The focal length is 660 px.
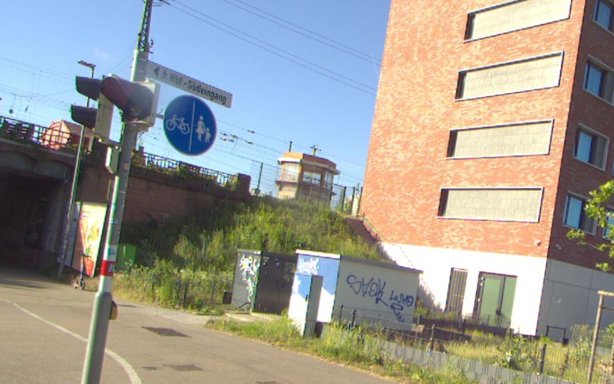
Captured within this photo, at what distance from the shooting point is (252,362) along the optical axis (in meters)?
10.5

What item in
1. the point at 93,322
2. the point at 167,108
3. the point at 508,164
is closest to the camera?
the point at 167,108

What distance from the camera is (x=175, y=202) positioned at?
119 feet

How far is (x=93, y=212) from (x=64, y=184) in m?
6.44

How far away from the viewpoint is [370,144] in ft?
134

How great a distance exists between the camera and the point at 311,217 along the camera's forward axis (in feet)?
124

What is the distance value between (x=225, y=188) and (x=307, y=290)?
23428 millimetres

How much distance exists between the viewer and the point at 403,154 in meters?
38.0

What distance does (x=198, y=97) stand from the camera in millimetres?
7462

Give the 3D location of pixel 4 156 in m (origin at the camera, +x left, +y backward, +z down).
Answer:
(13.03, -33.19, -1.30)

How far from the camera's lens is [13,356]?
31.0 ft

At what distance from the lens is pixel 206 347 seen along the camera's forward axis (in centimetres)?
1189

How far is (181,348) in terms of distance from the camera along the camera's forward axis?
11.4 metres

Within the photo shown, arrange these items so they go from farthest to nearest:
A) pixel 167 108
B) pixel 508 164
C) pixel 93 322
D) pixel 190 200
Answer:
pixel 190 200, pixel 508 164, pixel 93 322, pixel 167 108

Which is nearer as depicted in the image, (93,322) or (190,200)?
(93,322)

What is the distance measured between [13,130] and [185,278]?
14.9 metres

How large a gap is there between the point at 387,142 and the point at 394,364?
2865cm

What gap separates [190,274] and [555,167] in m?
15.9

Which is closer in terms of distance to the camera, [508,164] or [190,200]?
[508,164]

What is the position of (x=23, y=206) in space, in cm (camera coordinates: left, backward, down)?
(1549, -4140, 104)

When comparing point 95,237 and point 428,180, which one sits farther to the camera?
point 428,180

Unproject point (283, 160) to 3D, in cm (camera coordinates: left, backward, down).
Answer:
(231, -7712, -323)

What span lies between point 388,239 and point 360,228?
237cm
